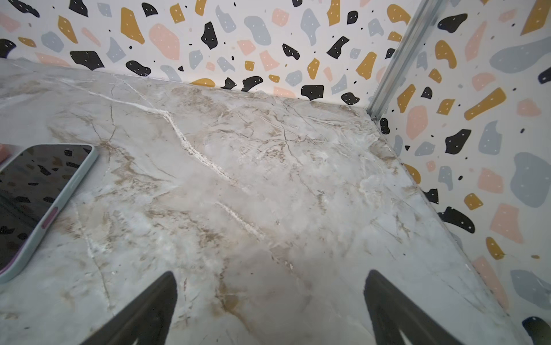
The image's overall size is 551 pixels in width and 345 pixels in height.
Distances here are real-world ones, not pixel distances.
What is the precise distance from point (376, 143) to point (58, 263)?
0.455 metres

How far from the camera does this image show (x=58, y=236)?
7.12 inches

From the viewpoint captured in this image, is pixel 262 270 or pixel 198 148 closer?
pixel 262 270

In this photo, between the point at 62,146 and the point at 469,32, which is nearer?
the point at 62,146

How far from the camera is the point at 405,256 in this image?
0.730 feet

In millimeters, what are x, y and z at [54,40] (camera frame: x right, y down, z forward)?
(-439, -247, 388)

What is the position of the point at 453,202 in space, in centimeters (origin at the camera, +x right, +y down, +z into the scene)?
(29.5, 4.8, 31.3)

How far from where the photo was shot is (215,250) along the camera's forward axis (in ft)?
0.635

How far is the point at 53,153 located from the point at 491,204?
1.865 ft

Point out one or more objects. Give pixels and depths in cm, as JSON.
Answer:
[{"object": "pale mint case", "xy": [79, 176], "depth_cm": 21.8}]

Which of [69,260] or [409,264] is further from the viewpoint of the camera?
[409,264]

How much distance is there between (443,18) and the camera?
350mm

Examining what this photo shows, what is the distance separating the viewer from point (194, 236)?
200 millimetres

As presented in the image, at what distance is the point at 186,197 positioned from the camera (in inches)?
9.00

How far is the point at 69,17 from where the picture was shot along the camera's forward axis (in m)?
0.367

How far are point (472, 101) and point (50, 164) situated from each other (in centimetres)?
57.4

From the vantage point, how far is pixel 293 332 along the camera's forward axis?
16.0cm

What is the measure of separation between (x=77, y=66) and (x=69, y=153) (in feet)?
1.058
